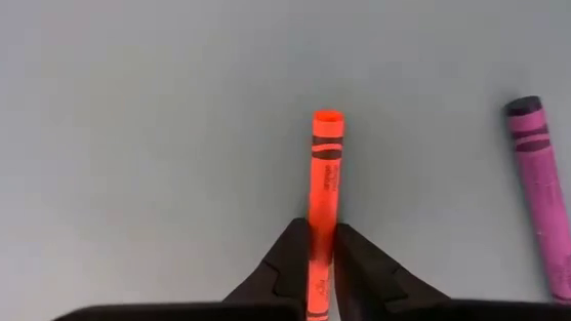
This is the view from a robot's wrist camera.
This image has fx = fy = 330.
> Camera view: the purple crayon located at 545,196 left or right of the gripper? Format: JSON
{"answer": "right"}
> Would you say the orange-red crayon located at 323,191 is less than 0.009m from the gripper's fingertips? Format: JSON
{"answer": false}
